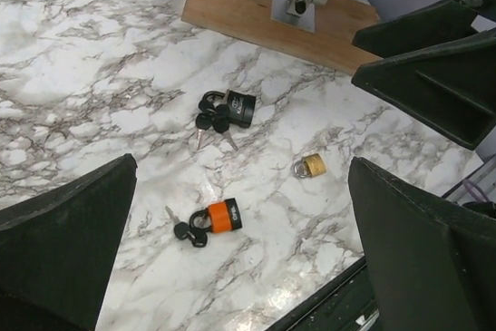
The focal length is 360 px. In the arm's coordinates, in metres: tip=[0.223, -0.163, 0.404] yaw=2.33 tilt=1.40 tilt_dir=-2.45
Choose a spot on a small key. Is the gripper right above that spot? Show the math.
Small key: at (221, 125)
Where the gripper would land: (152, 270)
Gap right in the picture ≈ 0.078 m
Gap up in the picture ≈ 0.222 m
Picture right, in the arm's axes = (cos(yaw), sin(yaw)) = (cos(2.33), sin(2.33)) = (-0.688, 0.725)
Picture up, in the arm's axes = (-sin(yaw), cos(yaw)) = (-0.725, -0.688)
Move = gap right × picture right + gap up × picture up = 0.078 × (-0.688, 0.725) + 0.222 × (-0.725, -0.688) = (-0.215, -0.096) m
Target = tip + move = (0.223, -0.163) + (-0.215, -0.096) = (0.008, -0.259) m
Length of the move = √((-0.215)² + (-0.096)²) = 0.235 m
Lined up (within 0.02 m)? 0.235 ≥ 0.02, so no
